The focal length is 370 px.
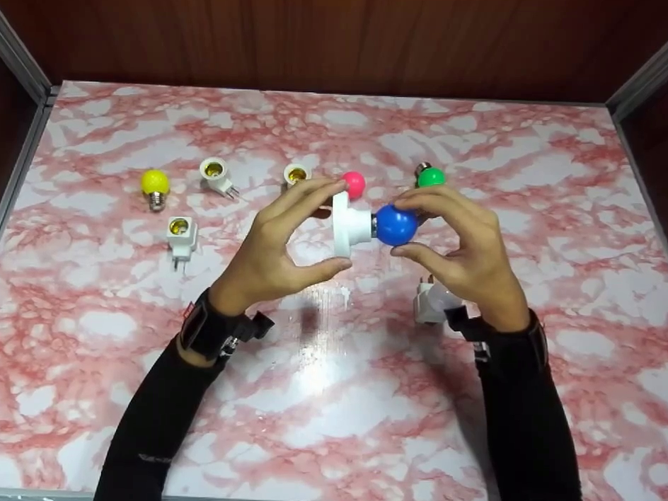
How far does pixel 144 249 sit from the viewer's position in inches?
22.58

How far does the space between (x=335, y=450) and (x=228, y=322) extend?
0.831 ft

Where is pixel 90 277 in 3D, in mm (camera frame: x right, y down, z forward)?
(-381, 42, 541)

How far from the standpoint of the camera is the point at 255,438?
489 millimetres

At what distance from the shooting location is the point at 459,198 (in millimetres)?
379

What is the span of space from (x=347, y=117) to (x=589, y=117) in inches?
18.95

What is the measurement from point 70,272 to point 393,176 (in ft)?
1.858

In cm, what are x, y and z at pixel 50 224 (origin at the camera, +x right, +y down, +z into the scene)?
(-47.2, -4.4, 56.7)

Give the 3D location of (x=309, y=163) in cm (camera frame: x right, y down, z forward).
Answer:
(-4.6, -15.9, 68.0)

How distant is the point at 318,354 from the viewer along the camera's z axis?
0.543 metres

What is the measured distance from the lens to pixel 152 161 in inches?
25.13

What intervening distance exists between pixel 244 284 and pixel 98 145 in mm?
492

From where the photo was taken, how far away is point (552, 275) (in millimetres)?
653

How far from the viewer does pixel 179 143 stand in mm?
665

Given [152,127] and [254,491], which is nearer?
[254,491]

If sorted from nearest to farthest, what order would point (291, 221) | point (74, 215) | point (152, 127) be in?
point (291, 221) → point (74, 215) → point (152, 127)

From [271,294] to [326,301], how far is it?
0.219 m

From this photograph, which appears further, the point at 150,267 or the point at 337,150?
the point at 337,150

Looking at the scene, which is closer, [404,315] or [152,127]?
[404,315]

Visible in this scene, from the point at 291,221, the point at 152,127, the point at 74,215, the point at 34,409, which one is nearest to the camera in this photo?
the point at 291,221

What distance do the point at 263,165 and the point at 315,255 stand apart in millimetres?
196

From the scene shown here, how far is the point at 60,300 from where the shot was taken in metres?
0.519

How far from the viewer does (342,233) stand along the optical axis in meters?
0.364
